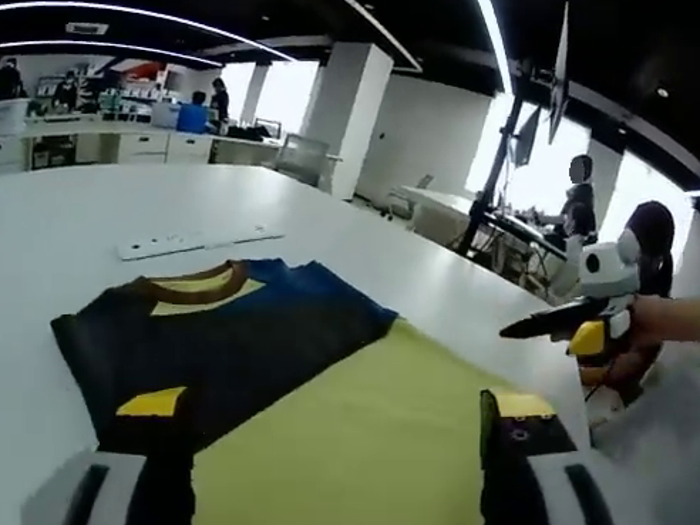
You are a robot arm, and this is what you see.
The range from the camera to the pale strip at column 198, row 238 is 16.0 in.
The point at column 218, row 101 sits 148.8 in from the camera.
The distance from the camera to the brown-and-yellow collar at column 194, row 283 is 11.7 in.
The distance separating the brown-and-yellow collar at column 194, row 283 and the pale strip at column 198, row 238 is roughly 5.4 in.
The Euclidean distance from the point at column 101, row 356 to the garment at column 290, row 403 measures 6.2 in.
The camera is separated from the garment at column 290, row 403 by 8.2 in.
